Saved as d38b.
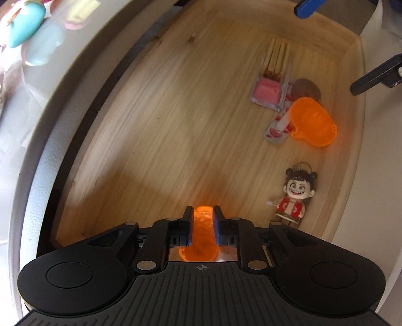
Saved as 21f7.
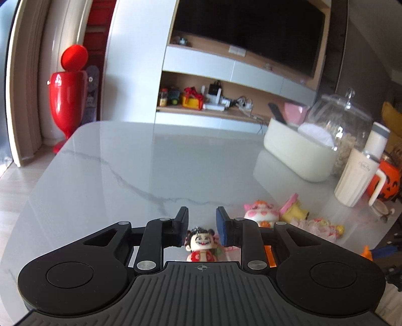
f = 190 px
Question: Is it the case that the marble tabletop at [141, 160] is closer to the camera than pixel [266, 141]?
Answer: yep

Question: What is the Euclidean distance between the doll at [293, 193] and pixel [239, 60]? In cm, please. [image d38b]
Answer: 19.2

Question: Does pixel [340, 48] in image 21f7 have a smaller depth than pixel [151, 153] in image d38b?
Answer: nope

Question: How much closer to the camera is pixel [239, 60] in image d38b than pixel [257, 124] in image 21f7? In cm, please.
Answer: 139.8

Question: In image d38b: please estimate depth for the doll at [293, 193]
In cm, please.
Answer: 17.7

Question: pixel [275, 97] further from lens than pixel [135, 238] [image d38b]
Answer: yep

